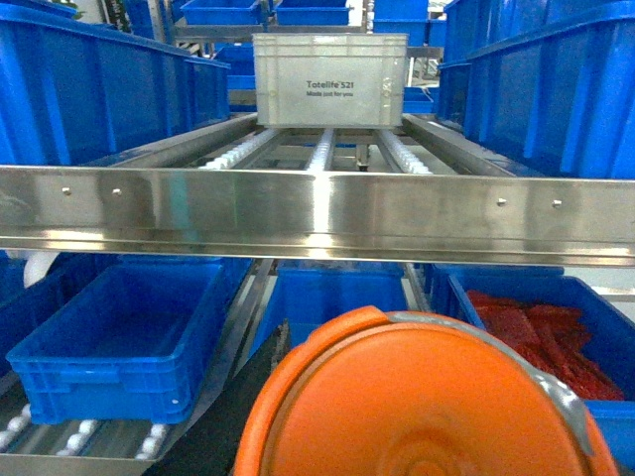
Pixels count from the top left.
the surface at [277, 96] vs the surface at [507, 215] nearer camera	the surface at [507, 215]
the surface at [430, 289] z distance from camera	122.4 centimetres
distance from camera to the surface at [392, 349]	7.3 centimetres
